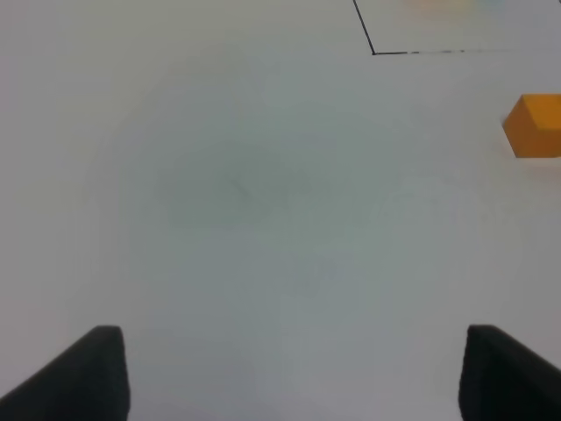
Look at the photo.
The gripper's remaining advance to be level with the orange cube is 32.2 cm.
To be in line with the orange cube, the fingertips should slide 20.0 cm right.
